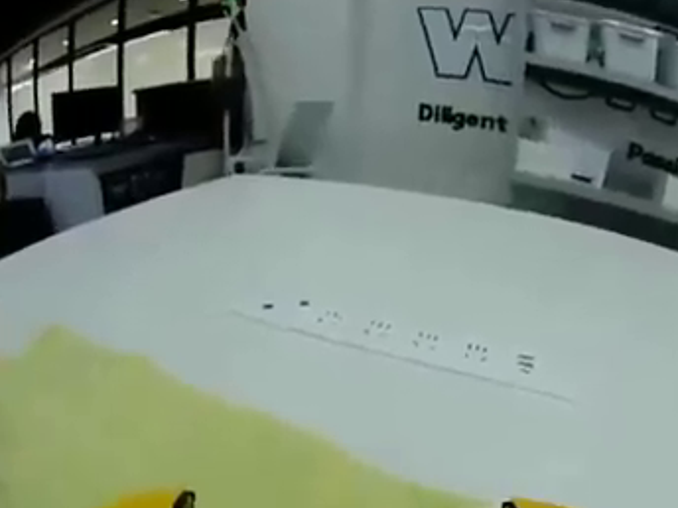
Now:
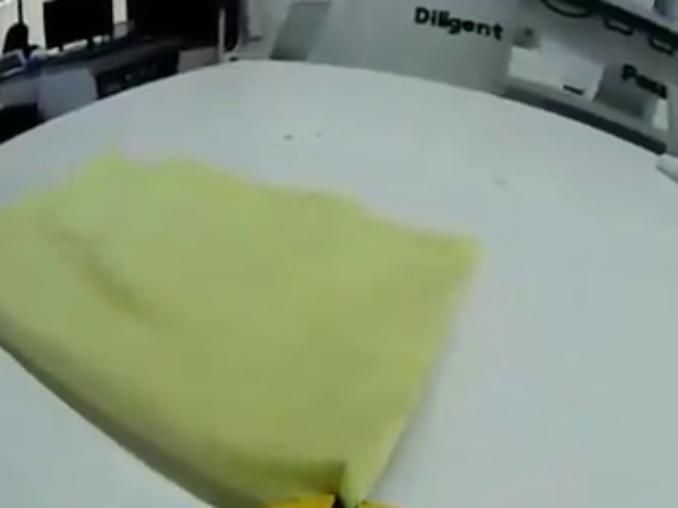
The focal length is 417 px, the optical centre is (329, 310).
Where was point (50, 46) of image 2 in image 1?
[59, 139]
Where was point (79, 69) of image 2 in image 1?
[84, 169]
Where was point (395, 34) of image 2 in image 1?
[399, 134]
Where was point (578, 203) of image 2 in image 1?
[613, 369]
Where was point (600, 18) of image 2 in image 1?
[602, 97]
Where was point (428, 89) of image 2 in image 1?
[434, 209]
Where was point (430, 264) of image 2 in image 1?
out of view
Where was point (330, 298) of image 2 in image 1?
out of view
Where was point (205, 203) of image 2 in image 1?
[147, 432]
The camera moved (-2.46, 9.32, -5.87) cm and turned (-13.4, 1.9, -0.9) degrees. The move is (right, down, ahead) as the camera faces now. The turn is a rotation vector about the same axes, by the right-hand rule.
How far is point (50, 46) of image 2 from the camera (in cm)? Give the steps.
Match in image 1: (59, 139)
Lens distortion: too large to triangulate
Depth ~ 178.5 cm
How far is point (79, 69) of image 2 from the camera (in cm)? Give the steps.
Match in image 1: (84, 169)
Lens distortion: too large to triangulate
Depth ~ 155.7 cm
